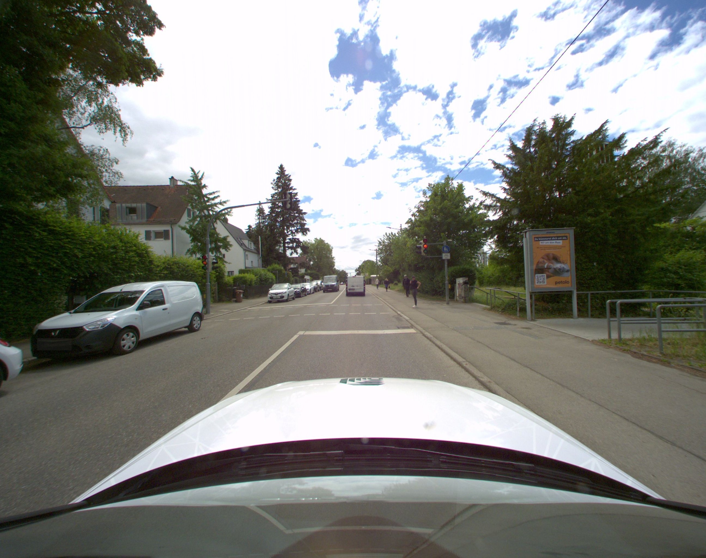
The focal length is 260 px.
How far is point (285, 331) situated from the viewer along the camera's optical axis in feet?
26.1

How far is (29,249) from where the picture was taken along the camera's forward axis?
24.4 feet

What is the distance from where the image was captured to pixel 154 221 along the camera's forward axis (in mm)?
23741

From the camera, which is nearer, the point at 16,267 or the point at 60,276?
the point at 16,267

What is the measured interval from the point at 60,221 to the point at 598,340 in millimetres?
15253

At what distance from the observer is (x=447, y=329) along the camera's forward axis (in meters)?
7.50

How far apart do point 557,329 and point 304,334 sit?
6802mm

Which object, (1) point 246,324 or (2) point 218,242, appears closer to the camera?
(1) point 246,324

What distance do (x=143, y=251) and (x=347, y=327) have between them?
982cm

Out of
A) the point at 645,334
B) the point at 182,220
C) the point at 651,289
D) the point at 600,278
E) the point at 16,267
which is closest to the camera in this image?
the point at 645,334

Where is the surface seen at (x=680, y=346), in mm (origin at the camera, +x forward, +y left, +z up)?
(4799, -5859, -1238)

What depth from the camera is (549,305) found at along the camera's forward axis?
375 inches

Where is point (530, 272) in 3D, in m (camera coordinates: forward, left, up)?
(8.57, -5.60, 0.17)

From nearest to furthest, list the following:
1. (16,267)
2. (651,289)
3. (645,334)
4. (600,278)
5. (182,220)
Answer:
1. (645,334)
2. (16,267)
3. (651,289)
4. (600,278)
5. (182,220)

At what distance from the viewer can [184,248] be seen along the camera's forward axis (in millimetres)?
25184

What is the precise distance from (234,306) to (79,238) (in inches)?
395

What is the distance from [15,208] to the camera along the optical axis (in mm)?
7112

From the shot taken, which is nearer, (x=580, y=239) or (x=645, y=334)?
(x=645, y=334)

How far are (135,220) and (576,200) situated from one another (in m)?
31.2

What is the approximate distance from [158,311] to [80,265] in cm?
399

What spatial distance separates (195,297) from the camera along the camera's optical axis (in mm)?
9369

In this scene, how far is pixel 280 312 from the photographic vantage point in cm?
1389

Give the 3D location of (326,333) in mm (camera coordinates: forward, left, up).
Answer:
(7660, 903, -1601)
